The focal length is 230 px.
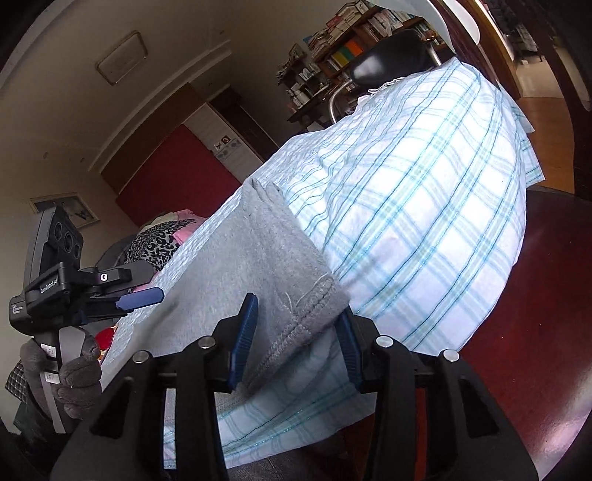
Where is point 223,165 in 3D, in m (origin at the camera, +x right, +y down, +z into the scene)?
(-1.247, -1.364, 3.767)

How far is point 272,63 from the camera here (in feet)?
9.303

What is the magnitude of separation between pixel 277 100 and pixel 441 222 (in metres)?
4.466

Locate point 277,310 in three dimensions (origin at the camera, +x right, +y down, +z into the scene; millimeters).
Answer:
(-9, 38, 121)

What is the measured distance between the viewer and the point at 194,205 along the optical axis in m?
3.535

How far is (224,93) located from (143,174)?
3157mm

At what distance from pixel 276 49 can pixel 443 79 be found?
3548 millimetres

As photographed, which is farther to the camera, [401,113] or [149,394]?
[401,113]

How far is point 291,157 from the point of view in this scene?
0.625 m

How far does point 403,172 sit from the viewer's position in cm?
13.6

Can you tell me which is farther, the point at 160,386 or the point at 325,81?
the point at 325,81

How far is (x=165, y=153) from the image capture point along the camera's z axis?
3.228m

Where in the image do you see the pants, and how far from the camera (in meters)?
(303, 315), 0.104 meters

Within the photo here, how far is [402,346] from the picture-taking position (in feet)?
0.232

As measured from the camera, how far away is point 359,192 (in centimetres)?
15.9

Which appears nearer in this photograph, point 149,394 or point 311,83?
point 149,394

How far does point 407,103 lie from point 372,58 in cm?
96.6

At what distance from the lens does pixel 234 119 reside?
17.003 ft
